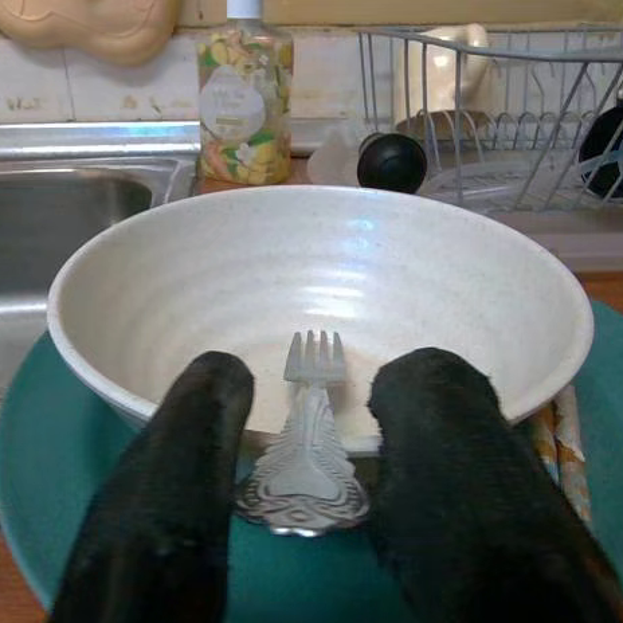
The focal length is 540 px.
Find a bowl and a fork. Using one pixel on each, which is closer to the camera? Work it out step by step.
Bowl: pixel (232, 271), depth ≈ 23.1 cm
Fork: pixel (304, 490), depth ≈ 10.9 cm
Compare the depths: 10.9 < 23.1
Answer: fork
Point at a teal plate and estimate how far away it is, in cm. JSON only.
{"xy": [298, 590], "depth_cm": 13.9}
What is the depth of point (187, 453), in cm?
7.3
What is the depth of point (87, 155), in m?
0.55
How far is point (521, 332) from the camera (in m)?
0.17
